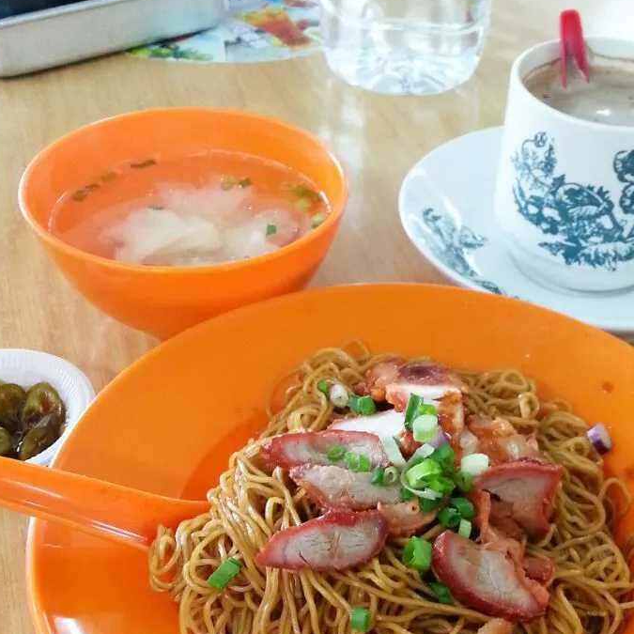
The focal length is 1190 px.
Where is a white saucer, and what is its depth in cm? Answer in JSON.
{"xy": [622, 314], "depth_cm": 43.2}
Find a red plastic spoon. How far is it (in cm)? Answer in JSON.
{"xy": [572, 45], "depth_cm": 42.7}
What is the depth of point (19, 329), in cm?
43.7
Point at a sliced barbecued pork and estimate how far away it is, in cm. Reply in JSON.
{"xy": [362, 496], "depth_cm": 37.2}
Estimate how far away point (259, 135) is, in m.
0.46
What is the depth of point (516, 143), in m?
0.42
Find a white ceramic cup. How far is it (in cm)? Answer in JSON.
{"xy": [618, 175], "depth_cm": 40.5}
